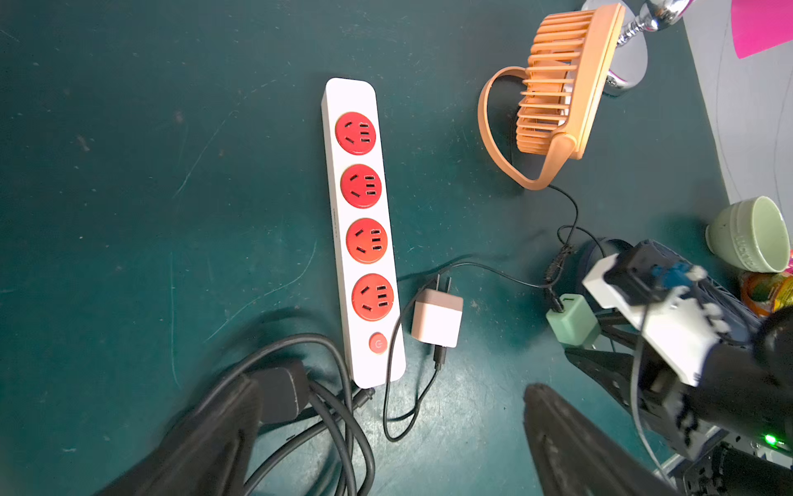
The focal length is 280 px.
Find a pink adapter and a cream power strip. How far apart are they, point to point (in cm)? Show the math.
Pink adapter: pixel (438, 318), depth ≈ 25.2 cm
Cream power strip: pixel (364, 231), depth ≈ 23.1 cm
Offset in the image plane ≈ 9.7 cm
Depth offset = 25.2 − 23.1 = 2.1 cm
Straight-line distance = √(offset in the image plane² + depth offset²) = √(9.7² + 2.1²) = 9.9 cm
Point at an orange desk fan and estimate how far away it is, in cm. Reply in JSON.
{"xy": [562, 85], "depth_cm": 24.5}
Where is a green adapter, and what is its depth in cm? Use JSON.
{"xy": [573, 320], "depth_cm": 28.0}
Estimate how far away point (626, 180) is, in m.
0.416
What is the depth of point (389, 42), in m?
0.297
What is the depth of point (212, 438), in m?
0.075
